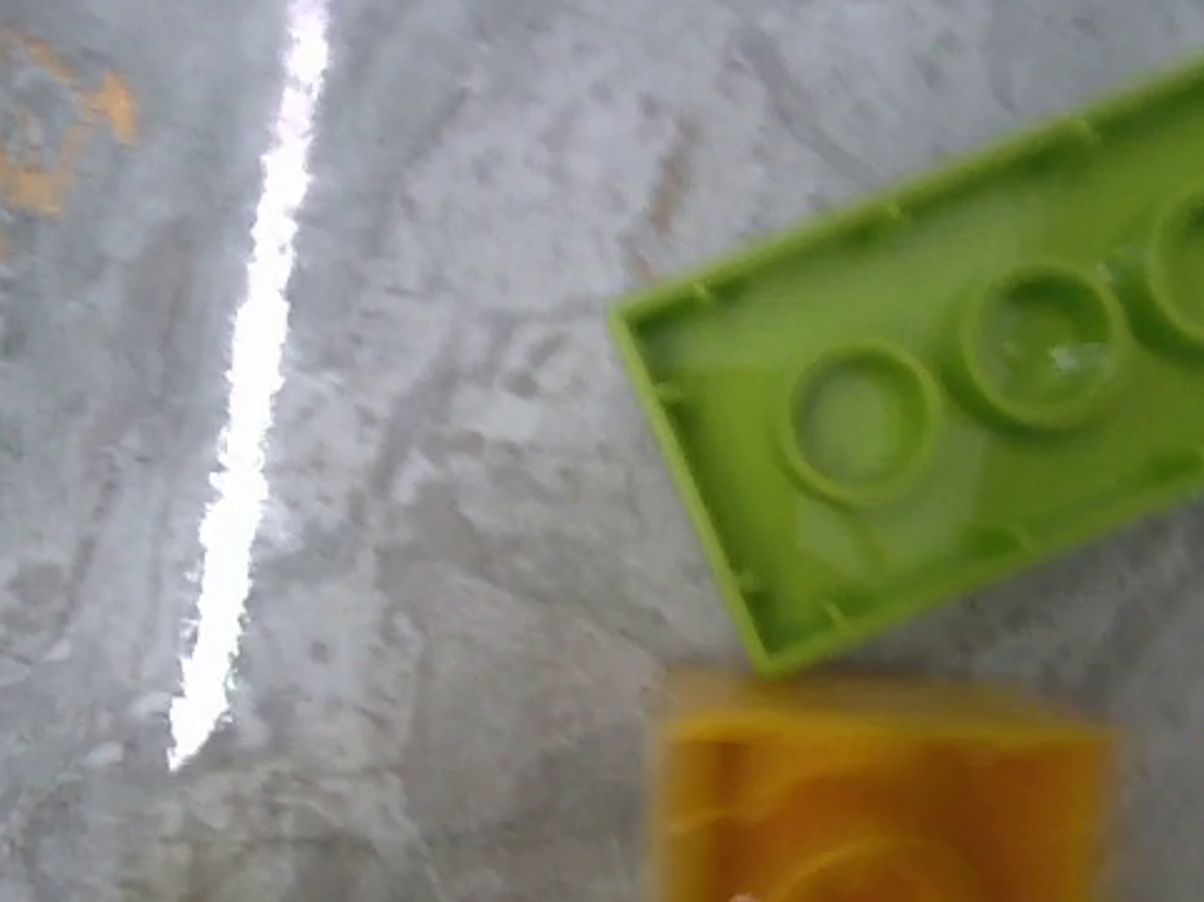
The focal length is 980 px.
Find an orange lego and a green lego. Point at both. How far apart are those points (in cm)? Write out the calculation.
Orange lego: pixel (878, 845), depth ~ 7.0 cm
Green lego: pixel (1022, 351), depth ~ 8.1 cm
Difference across the image ~ 4.1 cm
Depth difference = 8.1 - 7.0 = 1.1 cm
Straight-line distance = sqrt(difference across the image**2 + depth difference**2) = sqrt(4.1**2 + 1.1**2) = 4.2 cm
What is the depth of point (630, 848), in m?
0.093
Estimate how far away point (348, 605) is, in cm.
9.0
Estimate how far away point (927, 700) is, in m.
0.081
